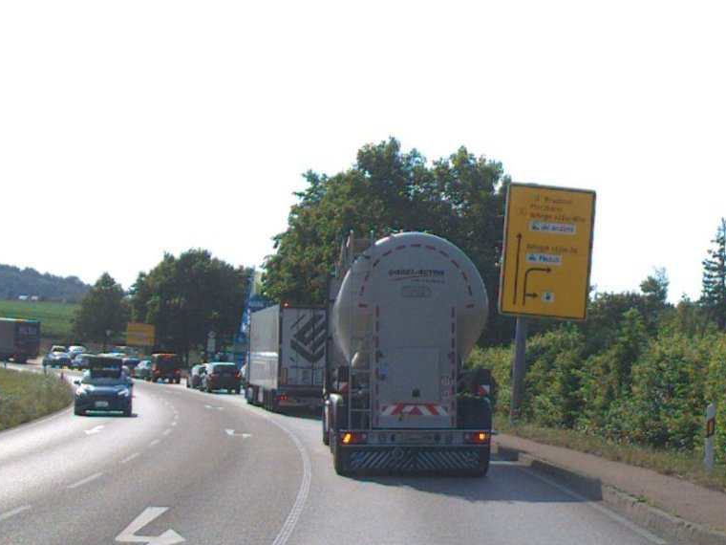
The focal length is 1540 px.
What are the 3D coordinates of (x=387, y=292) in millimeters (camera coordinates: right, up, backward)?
(397, -301, -24684)

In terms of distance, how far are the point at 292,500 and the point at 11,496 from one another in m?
3.60

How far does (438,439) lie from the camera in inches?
954

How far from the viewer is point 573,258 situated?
43060 mm

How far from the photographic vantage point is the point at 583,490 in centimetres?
2191

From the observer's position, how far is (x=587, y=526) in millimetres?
16665

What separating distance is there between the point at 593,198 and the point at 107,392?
18.6m

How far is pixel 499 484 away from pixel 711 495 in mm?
4977

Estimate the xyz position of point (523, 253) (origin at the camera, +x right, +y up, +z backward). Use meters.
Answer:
(4.51, 0.51, -43.02)

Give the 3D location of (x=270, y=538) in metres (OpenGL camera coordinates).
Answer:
(-0.90, -2.47, -15.07)

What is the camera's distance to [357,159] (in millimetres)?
79092

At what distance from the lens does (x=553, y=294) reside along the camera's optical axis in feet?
141

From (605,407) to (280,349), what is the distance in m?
24.3

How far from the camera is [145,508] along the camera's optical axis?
1835cm

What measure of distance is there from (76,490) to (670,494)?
26.4 ft

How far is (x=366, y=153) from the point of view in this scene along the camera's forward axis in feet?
259

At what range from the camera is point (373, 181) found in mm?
78441
